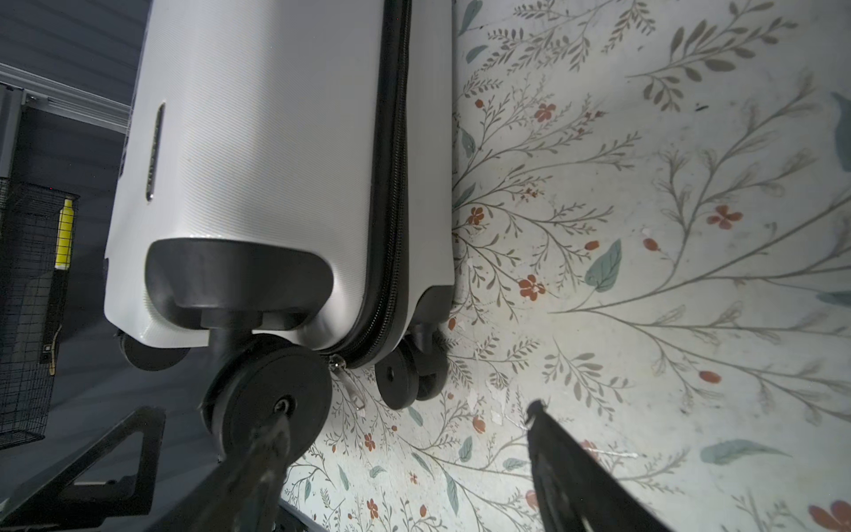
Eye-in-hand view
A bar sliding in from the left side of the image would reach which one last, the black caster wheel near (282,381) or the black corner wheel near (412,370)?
the black corner wheel

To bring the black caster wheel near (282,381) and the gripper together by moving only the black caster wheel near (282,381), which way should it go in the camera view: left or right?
right

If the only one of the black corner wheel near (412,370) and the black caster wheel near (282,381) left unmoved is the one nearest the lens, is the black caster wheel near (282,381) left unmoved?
yes

